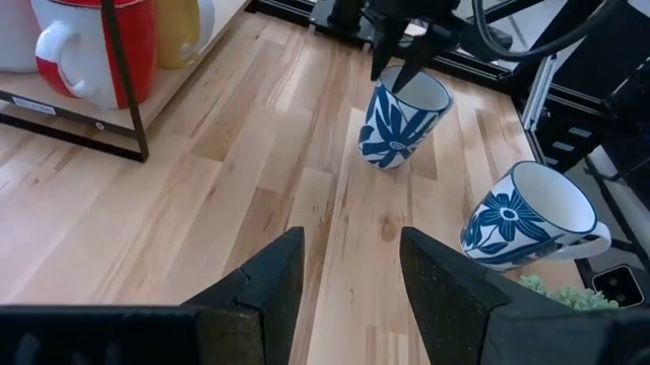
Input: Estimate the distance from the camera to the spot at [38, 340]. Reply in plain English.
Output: It's 35 mm away.
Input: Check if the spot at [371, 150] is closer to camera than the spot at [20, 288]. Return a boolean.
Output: false
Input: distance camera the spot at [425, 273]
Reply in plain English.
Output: Depth: 86 mm.
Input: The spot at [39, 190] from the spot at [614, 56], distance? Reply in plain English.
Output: Roughly 3147 mm.
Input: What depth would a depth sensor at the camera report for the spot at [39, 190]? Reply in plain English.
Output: Around 293 mm.
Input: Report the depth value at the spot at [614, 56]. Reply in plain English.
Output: Looks like 2275 mm.
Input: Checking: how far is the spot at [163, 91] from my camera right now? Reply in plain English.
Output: 349 mm, roughly.
